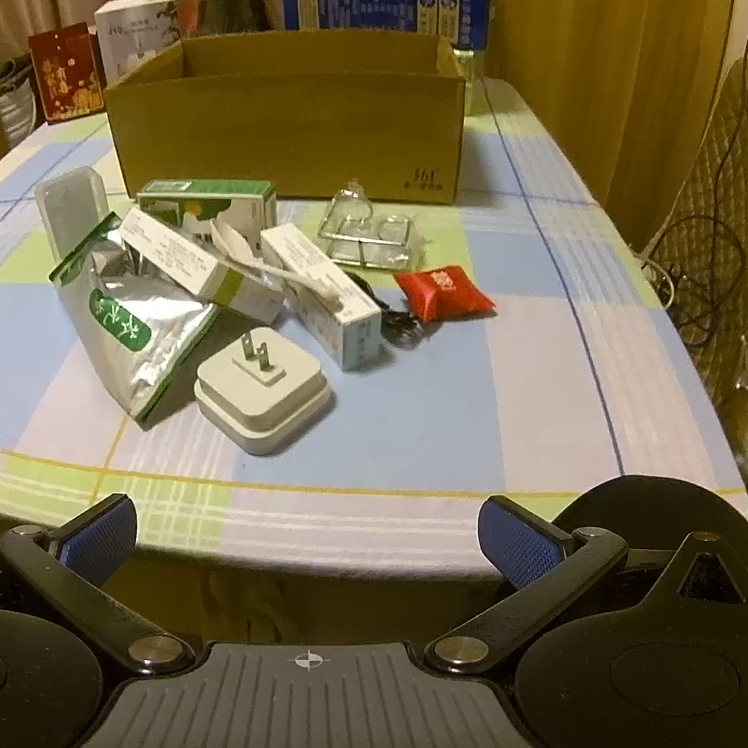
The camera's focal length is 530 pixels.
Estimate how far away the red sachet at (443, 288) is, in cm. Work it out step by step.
Physical size ~ 3.8 cm
Opposite edges: (441, 267), (448, 321)
Apparent size = sqrt((448 - 441)**2 + (321 - 267)**2) = 54 px
Distance = focal length * physical size / apparent size = 530 * 3.8 / 54 = 37.3 cm
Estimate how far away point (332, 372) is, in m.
0.33
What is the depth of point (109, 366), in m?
0.32
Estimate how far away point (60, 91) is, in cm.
68.9
